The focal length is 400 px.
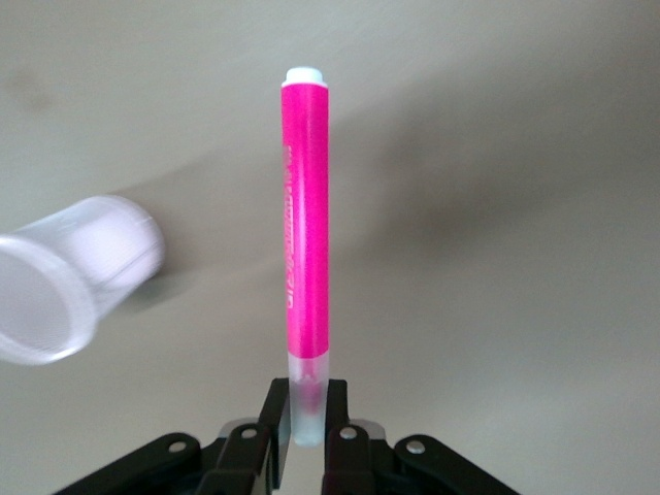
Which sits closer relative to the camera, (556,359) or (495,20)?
(495,20)

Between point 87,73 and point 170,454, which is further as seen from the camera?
point 87,73

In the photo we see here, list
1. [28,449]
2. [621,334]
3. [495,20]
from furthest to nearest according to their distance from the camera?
1. [28,449]
2. [621,334]
3. [495,20]

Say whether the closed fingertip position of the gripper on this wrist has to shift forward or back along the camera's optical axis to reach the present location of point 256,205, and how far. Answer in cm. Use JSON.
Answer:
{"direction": "forward", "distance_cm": 13.3}

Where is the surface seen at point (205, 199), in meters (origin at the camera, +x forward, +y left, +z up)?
(0.299, 0.096, 0.039)

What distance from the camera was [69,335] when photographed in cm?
27.7

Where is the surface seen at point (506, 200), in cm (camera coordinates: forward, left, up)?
(27.7, -12.1, 3.6)

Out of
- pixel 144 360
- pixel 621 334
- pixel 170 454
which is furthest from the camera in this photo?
pixel 144 360

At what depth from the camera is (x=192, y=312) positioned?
34.8 cm

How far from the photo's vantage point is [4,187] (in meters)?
0.31

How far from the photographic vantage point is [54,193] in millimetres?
309

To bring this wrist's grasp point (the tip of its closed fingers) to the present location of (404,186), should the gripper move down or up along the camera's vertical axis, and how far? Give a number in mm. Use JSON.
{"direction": "up", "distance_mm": 108}

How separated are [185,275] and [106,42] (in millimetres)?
174

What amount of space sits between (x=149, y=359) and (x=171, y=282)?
0.10 meters

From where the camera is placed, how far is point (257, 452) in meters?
0.11

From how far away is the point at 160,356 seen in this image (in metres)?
0.38

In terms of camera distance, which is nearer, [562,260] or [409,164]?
[409,164]

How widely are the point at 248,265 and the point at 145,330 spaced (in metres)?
0.13

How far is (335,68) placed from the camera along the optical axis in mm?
251

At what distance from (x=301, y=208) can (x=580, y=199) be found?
9.03 inches

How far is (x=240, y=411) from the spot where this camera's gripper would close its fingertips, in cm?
26.5

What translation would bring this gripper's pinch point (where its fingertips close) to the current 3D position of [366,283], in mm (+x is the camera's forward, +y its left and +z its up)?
(152, -37, 38)

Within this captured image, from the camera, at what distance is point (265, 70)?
0.26 metres

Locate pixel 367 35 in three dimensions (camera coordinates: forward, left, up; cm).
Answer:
(24.1, -2.1, 13.1)

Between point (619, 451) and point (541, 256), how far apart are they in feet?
0.75

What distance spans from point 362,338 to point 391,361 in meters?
0.04

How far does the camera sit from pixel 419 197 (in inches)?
11.11
